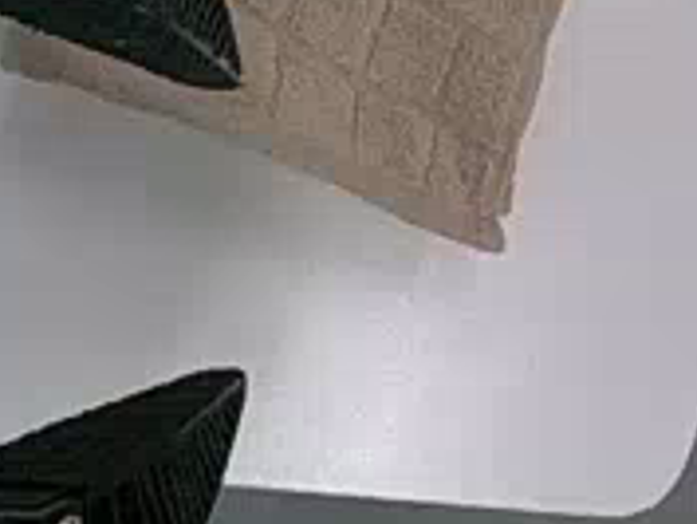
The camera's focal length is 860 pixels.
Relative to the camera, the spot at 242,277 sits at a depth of 27 centimetres.
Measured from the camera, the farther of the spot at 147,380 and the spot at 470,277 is the spot at 470,277.
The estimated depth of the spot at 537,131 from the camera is 31 centimetres.
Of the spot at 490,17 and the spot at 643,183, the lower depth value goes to the spot at 490,17.
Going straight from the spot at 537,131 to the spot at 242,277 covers 12 centimetres.
